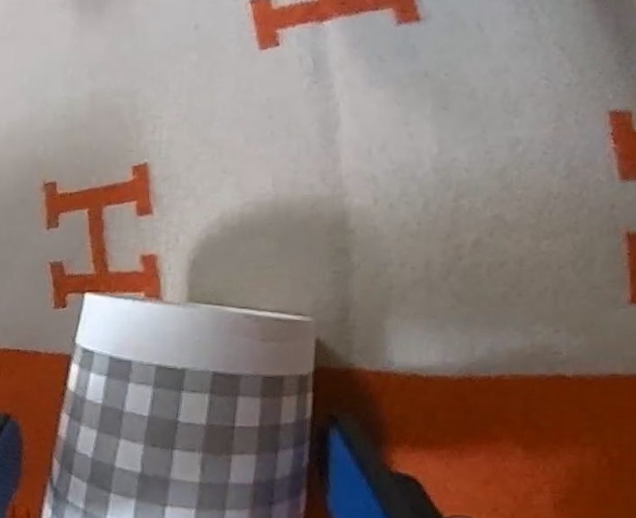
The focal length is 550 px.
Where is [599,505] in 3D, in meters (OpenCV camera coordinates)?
(0.076, 0.059, 0.116)

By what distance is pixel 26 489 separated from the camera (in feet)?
0.587

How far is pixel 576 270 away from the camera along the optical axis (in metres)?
0.119

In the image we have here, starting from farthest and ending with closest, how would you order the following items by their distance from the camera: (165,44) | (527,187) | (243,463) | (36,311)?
1. (36,311)
2. (165,44)
3. (527,187)
4. (243,463)

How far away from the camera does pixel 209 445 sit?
94 millimetres

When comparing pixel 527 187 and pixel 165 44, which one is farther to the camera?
pixel 165 44

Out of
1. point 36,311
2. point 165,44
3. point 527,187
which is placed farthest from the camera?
point 36,311

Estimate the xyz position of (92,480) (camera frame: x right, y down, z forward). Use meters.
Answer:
(-0.041, 0.043, 0.092)

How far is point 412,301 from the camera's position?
0.132 metres

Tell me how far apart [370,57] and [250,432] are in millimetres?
94

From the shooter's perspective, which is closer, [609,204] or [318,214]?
[609,204]

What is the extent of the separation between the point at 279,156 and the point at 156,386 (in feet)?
0.238

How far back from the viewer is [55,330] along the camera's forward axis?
0.558 ft

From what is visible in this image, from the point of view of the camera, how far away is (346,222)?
137mm

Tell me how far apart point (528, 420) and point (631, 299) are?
38 mm

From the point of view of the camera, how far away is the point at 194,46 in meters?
0.149

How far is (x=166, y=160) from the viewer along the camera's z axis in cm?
15.4

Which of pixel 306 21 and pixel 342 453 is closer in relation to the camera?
pixel 342 453

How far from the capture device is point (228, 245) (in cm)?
14.8

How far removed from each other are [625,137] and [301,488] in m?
0.109

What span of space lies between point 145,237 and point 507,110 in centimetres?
10.7

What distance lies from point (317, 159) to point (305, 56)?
0.092ft

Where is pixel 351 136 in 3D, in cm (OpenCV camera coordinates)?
(0.9, -3.1, 13.6)
